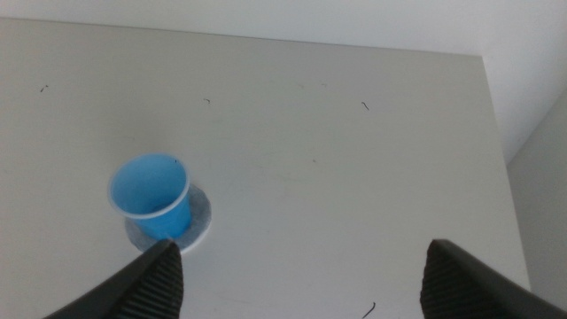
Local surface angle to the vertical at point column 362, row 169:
90 degrees
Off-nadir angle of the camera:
36 degrees
